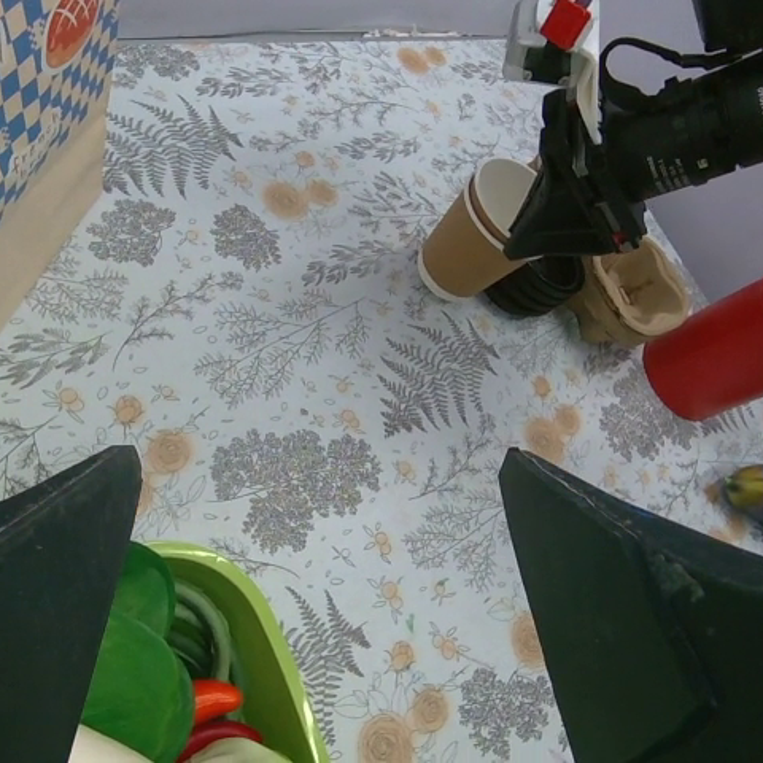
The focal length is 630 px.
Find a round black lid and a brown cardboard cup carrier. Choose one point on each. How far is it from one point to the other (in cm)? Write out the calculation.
Round black lid: pixel (539, 290), depth ≈ 56.4 cm
Brown cardboard cup carrier: pixel (635, 296), depth ≈ 63.5 cm
Gap in the image plane ≈ 12.3 cm
Depth gap = 63.5 − 56.4 = 7.1 cm
Total distance = √(gap in the image plane² + depth gap²) = √(12.3² + 7.1²) = 14.2 cm
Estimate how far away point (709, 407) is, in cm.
63.3
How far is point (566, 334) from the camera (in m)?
0.629
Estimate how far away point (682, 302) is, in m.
0.606
